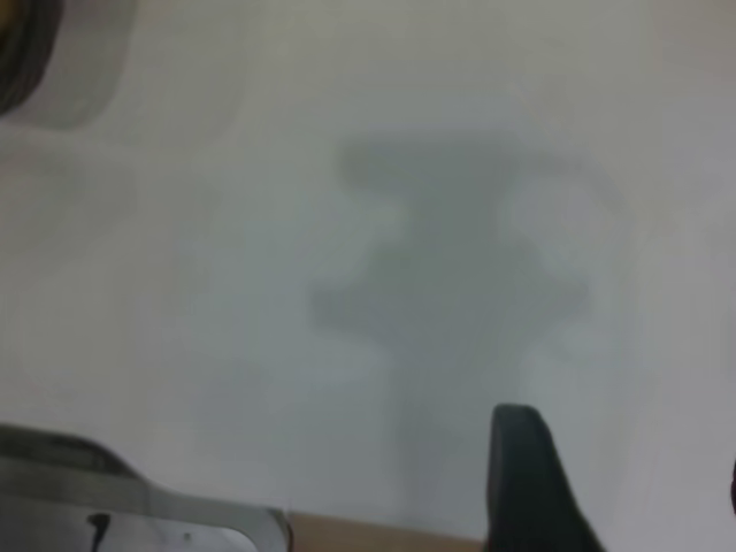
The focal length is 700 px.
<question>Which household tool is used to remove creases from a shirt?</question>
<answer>An iron</answer>
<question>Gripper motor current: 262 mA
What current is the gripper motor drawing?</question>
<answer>262 mA</answer>
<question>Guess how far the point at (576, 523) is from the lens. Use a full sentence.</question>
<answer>The point at (576, 523) has a depth from the camera of 3.5 inches.</answer>
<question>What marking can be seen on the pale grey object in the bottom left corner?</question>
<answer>It has a small black mark on it.</answer>
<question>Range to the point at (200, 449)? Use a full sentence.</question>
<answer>The distance between the camera and the point at (200, 449) comes out to 16.0 inches.</answer>
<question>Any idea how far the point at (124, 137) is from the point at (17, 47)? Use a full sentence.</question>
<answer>The straight-line distance between the point at (124, 137) and the point at (17, 47) is 4.0 inches.</answer>
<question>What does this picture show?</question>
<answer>It shows a mostly bare, pale surface with a soft grey shadow on it and parts of a few objects at the edges.</answer>
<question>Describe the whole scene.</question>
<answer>A blurry view looks onto a plain, whitish surface with a blocky shadow across the middle. A dark finger-like shape pokes up from the bottom edge, and a grey object is partly visible in the lower left. Part of a dark, rounded object shows in the top left corner.</answer>
